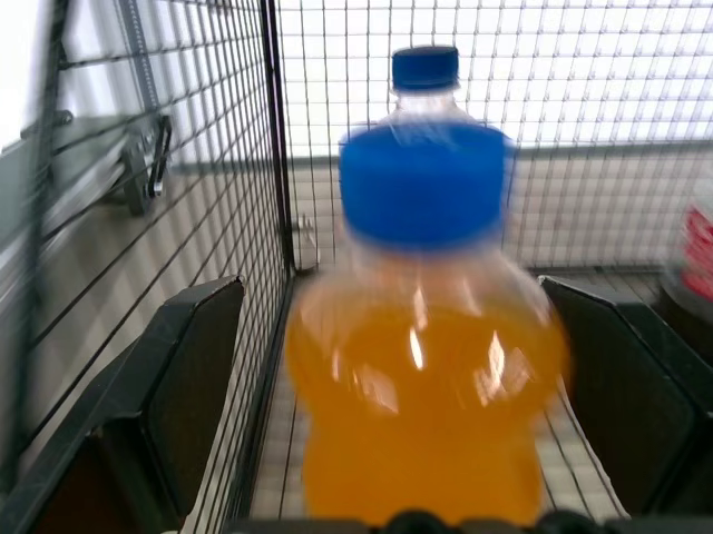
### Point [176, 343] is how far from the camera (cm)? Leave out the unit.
6.9

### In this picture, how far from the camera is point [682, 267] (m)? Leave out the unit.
0.199

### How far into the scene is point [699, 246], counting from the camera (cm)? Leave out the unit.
19.0

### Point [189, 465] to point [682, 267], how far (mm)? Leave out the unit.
221

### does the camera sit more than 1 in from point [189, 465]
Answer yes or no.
Yes

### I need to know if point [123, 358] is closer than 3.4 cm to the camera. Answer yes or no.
No

